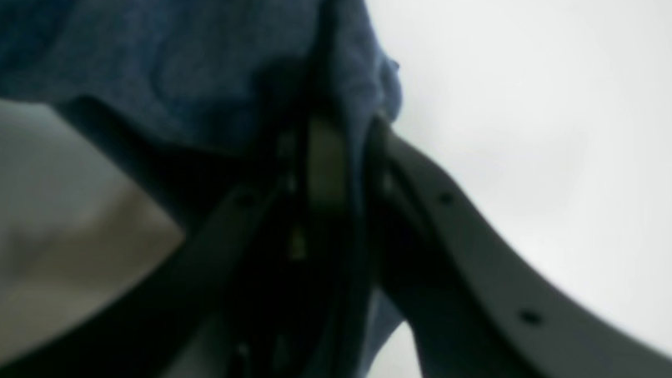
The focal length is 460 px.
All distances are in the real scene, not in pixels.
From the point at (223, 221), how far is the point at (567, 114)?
The distance is about 169 millimetres.

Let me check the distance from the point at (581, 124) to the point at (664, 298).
Around 88 millimetres, point to point.

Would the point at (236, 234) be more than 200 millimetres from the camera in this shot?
no

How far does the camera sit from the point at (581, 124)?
195 millimetres or so.

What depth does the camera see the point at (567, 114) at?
It's about 193 millimetres away.

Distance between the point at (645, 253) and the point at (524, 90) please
92 millimetres or so.

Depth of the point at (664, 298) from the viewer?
Its depth is about 204 millimetres.

